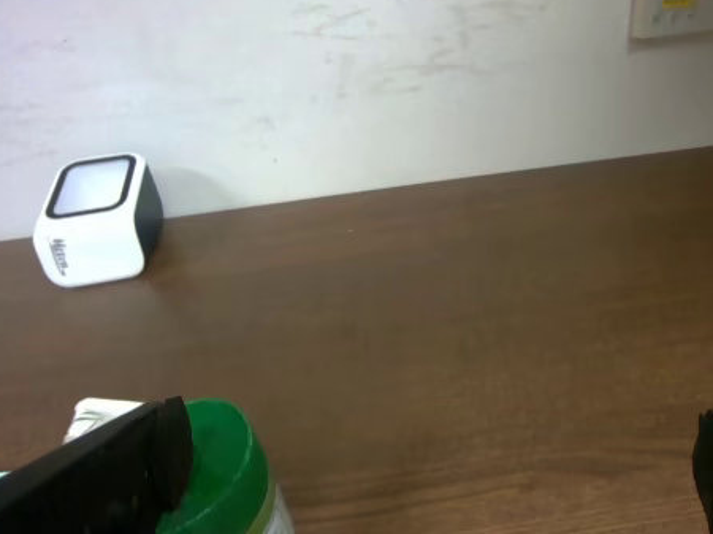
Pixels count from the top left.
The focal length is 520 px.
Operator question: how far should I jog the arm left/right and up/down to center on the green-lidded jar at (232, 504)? 0.073 m left / 0.094 m down.
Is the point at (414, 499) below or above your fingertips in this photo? Below.
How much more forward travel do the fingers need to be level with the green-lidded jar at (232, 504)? 0.060 m.
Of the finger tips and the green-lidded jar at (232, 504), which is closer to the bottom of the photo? The green-lidded jar at (232, 504).
